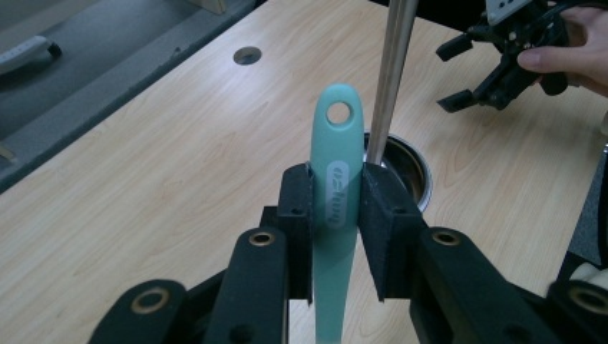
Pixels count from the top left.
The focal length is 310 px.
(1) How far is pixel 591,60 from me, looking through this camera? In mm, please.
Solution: 289 mm
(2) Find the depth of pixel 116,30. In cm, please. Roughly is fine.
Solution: 164 cm
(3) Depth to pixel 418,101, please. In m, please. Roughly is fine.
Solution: 0.45 m
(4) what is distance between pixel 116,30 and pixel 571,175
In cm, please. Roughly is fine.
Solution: 198 cm
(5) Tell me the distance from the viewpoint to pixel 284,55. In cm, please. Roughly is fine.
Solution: 52 cm
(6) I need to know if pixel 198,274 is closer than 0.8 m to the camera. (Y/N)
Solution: Y
